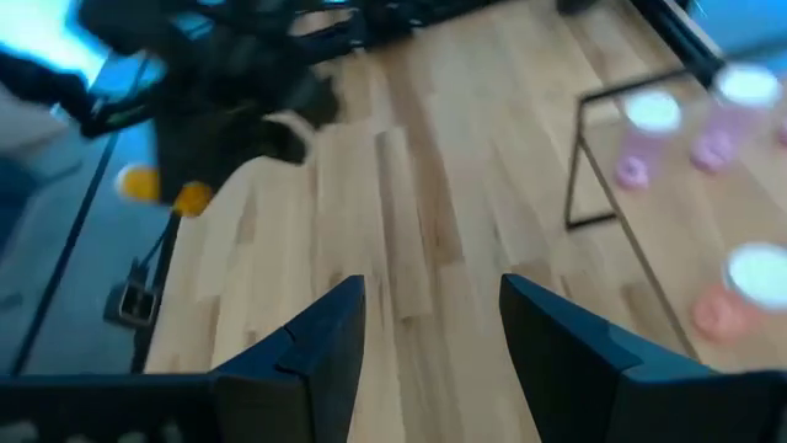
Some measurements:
L/R offset to the white cap near (652, 106) = Right: 13 centimeters.
end effector to the white cap near (652, 106) axial = 14 centimeters.
Tool tip up/down in camera frame to the white cap near (652, 106) = Up.
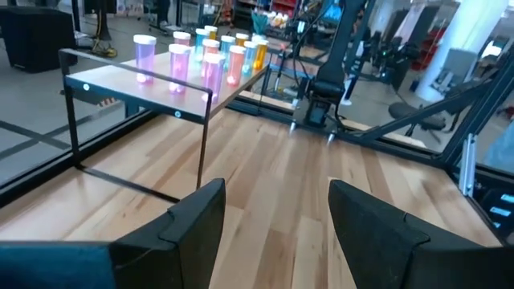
L/R offset to the white cap near (141, 39) = Left: 17 centimeters.
end effector to the white cap near (141, 39) axial = 28 centimeters.
Tool tip up/down in camera frame to the white cap near (141, 39) = Up.
